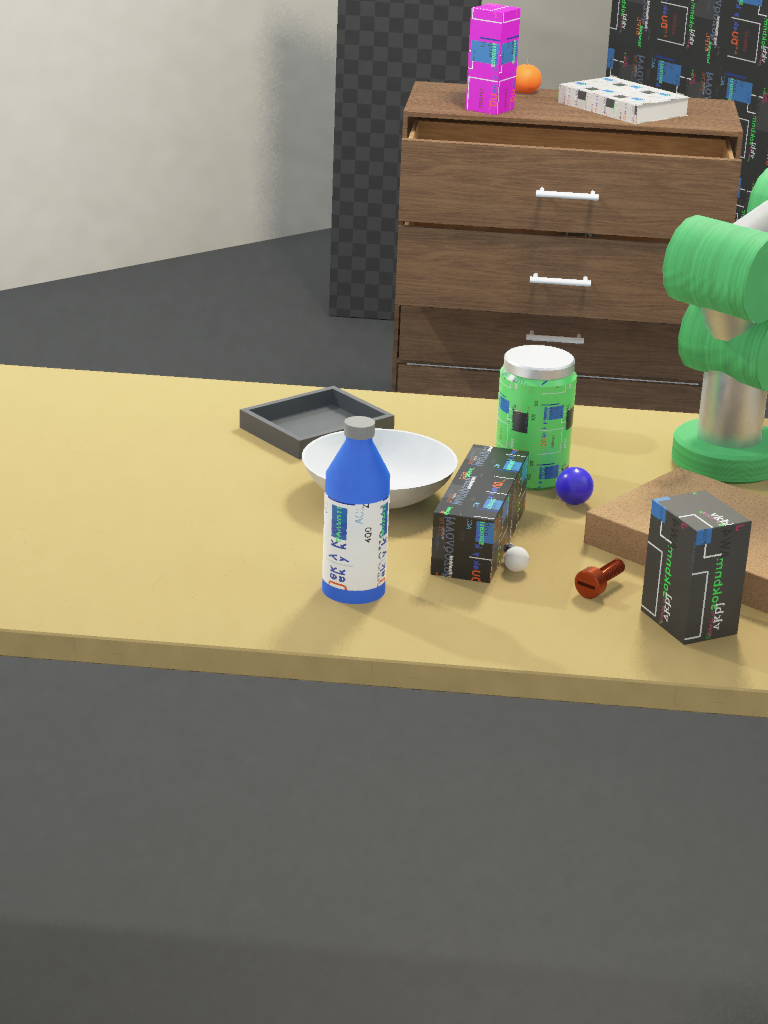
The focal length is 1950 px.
Taking depth into account, what's the distance between the spot at (144, 423) and the bottle near (356, 518)?
0.53 m.
Where along the depth axis is the bolt near (597, 578), counting from the camera?
1.97 m.
Find the distance between the box near (695, 566) and the camera.
1.86 m.
How far from the camera would you say the spot at (748, 377) is?
2.21 m.
